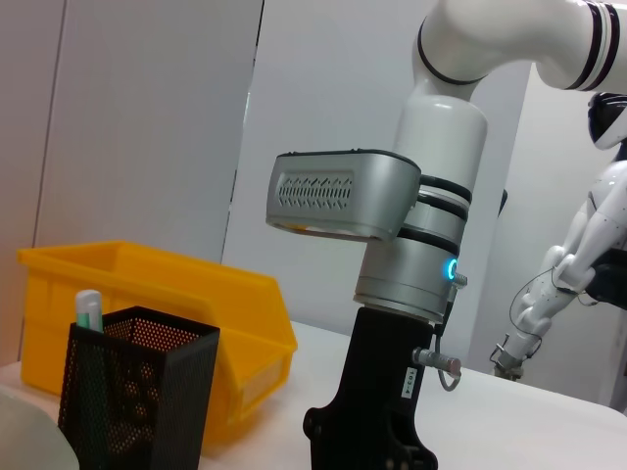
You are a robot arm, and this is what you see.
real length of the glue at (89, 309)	25 millimeters
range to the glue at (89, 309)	382 millimeters
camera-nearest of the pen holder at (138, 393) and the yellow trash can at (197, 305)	The pen holder
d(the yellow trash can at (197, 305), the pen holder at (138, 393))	100 millimeters
